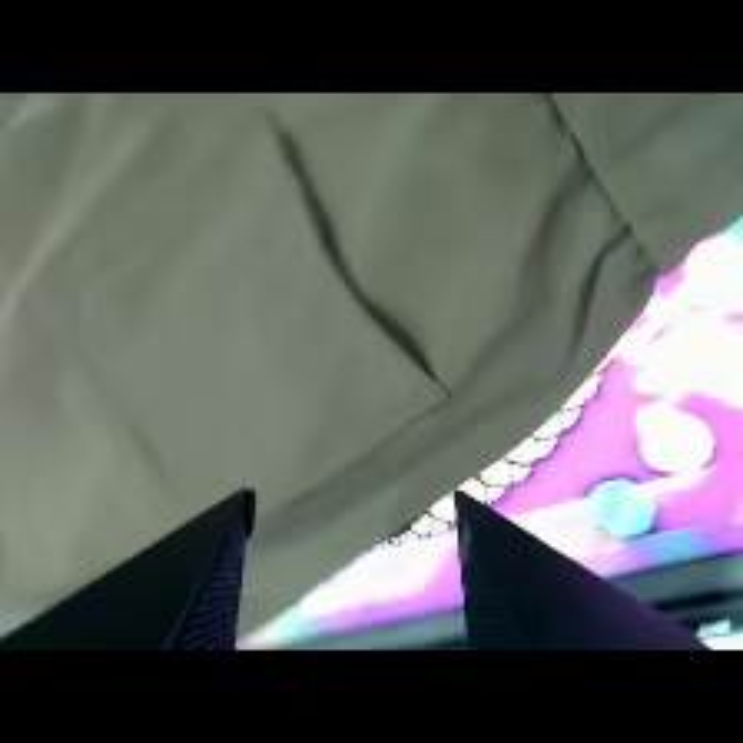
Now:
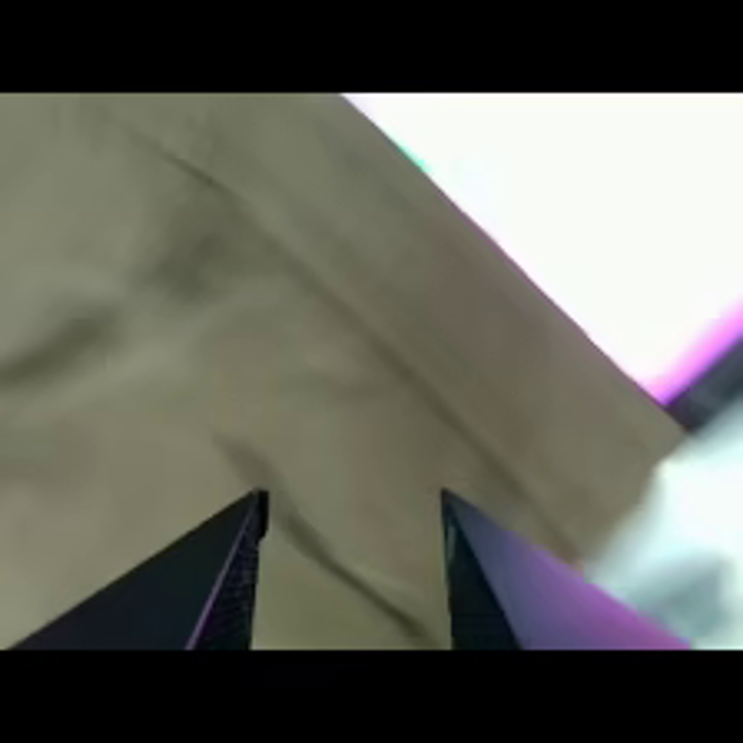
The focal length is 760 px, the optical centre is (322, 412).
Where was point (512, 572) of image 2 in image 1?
on the gripper
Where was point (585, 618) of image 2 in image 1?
on the gripper
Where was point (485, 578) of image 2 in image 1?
on the gripper
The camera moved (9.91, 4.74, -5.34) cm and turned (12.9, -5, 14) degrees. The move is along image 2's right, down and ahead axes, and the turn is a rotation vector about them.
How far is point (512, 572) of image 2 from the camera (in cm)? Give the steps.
In image 1: it moves with the camera, so can't triangulate
Depth by eye ≈ 12.3 cm
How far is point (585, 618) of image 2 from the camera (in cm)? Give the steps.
In image 1: it moves with the camera, so can't triangulate
Depth by eye ≈ 10.8 cm
